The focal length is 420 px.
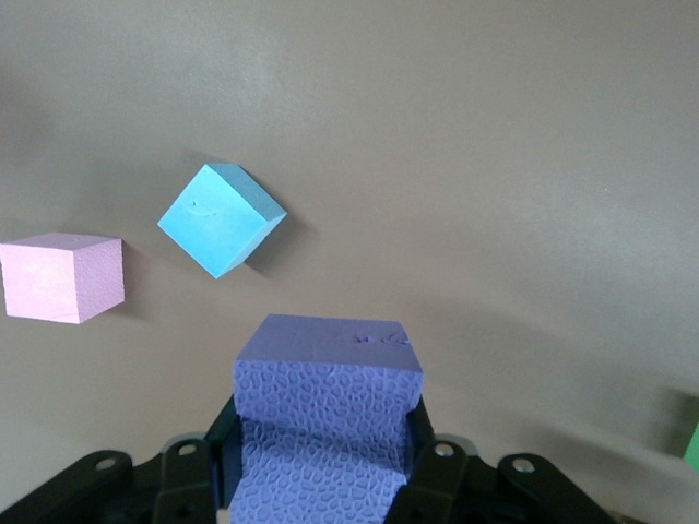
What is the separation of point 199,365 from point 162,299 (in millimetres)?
71

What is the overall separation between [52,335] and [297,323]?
1.170 ft

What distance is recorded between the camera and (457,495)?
0.303 feet

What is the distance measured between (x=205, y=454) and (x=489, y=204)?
0.954 feet

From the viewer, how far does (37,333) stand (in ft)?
1.342

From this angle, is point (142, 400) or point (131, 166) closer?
point (131, 166)

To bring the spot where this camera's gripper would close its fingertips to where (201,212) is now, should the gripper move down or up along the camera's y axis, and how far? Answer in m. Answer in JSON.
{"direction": "up", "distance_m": 0.101}

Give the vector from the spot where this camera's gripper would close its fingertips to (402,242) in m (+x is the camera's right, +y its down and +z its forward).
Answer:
(0.052, -0.082, 0.191)

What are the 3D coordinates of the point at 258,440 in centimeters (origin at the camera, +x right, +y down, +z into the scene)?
(-3.1, 5.7, 13.8)

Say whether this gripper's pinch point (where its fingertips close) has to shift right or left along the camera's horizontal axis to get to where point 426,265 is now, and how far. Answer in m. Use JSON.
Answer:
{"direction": "right", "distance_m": 0.072}

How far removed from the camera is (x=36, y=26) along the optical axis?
34.1 cm

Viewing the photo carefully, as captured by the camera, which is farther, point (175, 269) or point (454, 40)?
point (175, 269)

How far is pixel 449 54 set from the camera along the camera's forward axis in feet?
1.042

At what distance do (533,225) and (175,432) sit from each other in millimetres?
389

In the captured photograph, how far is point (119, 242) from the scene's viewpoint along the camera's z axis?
0.378m

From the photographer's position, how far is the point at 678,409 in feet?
1.205

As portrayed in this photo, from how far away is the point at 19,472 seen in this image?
1.478 feet

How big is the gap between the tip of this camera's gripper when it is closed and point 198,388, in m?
0.284

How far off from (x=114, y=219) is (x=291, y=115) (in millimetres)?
185

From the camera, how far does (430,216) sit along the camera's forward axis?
347mm

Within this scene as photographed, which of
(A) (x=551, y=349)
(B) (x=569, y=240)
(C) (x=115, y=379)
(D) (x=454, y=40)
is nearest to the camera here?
(D) (x=454, y=40)

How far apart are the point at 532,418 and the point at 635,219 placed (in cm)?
19.2

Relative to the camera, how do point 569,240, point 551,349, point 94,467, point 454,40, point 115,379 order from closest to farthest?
point 94,467
point 454,40
point 569,240
point 551,349
point 115,379

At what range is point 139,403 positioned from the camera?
1.367 feet

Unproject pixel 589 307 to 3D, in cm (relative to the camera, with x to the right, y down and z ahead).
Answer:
(19.8, 3.4, 35.3)

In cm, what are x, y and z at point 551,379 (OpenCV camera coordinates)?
(17.5, 10.0, 37.1)

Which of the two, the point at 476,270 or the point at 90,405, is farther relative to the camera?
the point at 90,405
